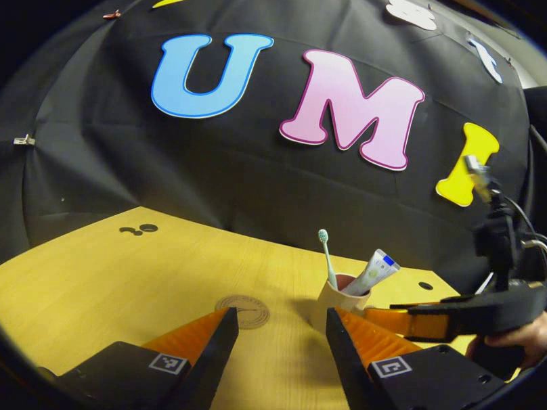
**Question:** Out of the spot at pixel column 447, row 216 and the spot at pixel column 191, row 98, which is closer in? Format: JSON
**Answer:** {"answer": "spot at pixel column 191, row 98"}

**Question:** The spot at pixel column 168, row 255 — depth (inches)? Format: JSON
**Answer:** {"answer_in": 17.1}

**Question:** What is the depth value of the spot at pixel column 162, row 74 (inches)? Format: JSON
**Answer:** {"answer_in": 17.6}

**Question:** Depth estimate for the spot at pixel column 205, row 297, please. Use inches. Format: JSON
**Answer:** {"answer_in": 13.1}

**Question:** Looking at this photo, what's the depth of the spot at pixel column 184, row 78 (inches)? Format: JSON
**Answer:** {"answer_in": 17.9}

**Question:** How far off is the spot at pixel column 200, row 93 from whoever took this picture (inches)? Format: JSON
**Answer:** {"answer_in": 18.6}

